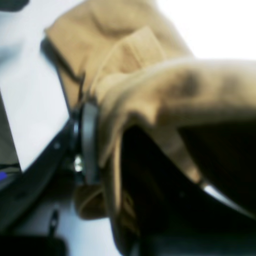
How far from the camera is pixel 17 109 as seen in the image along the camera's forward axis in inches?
8.49

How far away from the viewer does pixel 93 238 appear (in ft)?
0.712

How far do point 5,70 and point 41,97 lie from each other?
0.057m

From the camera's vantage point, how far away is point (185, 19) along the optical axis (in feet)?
0.637

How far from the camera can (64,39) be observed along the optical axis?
0.573 ft

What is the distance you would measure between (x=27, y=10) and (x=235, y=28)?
0.215 m

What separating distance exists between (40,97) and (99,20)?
106 millimetres

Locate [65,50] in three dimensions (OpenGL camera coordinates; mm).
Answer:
(-59, 72, -175)

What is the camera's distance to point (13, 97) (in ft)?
0.706

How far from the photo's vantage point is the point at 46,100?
21.4 cm

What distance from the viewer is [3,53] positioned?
0.697 feet

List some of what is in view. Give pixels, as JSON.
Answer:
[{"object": "T-shirt", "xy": [193, 89]}]

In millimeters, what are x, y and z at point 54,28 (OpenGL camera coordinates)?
(-68, 93, -174)

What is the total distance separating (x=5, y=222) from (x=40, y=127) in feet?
0.618

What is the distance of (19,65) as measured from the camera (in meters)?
0.213
